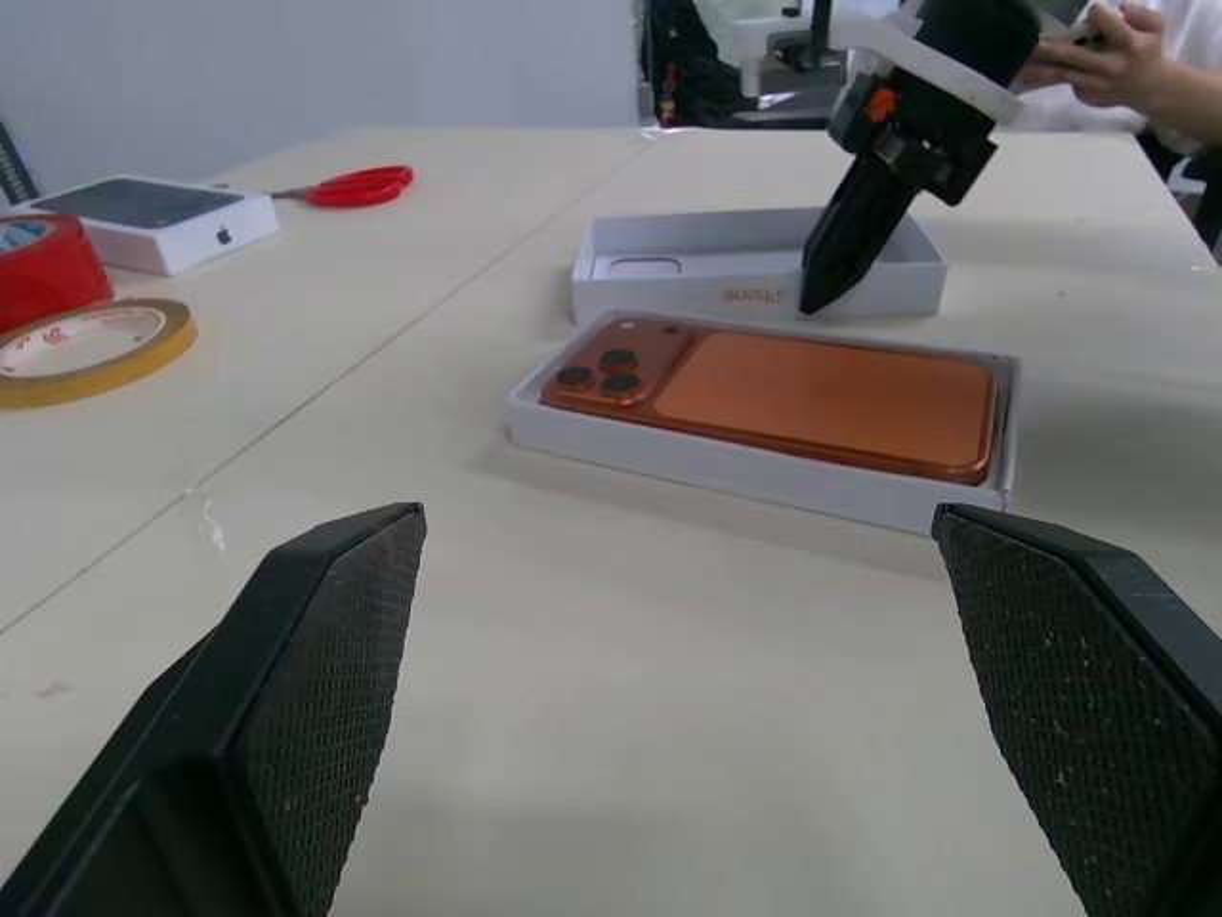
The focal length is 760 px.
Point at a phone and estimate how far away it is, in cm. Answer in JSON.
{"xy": [930, 430], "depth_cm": 24.8}
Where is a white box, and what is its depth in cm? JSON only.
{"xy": [898, 501], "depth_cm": 23.4}
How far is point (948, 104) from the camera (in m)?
0.282
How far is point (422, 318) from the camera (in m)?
0.404
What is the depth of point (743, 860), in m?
0.153
